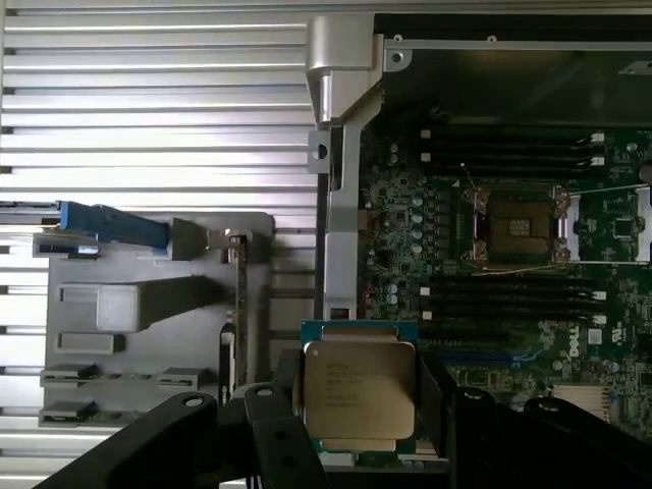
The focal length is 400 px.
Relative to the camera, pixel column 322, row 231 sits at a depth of 36.0 cm.
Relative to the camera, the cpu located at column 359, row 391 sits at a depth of 13.8 cm.
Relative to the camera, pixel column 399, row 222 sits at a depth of 35.9 cm.
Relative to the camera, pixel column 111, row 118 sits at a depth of 39.8 cm.
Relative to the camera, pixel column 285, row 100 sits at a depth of 39.0 cm.
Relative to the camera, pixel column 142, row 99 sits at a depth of 39.8 cm.
